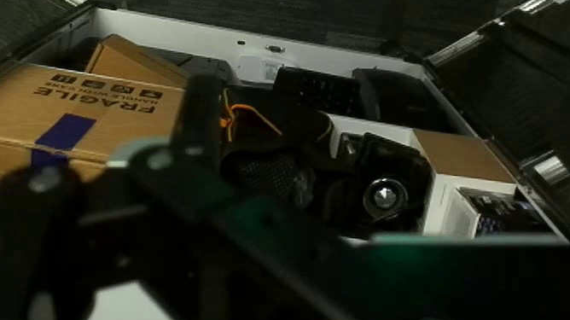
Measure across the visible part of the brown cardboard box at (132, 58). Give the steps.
True span ≈ 12.9 cm
Opposite edges: (94, 53), (177, 66)
Span in pixels = √((177 − 94)² + (66 − 53)²) = 84 px
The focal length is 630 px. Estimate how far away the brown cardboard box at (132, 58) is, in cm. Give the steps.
Distance from the camera = focal length × true span / span in pixels = 630 × 12.9 / 84 = 96.8 cm
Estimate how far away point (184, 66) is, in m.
1.089
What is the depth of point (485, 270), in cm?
9.0
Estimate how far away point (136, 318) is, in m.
0.760
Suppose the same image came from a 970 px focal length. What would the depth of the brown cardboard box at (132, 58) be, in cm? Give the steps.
Distance from the camera = focal length × true span / span in pixels = 970 × 12.9 / 84 = 149.0 cm
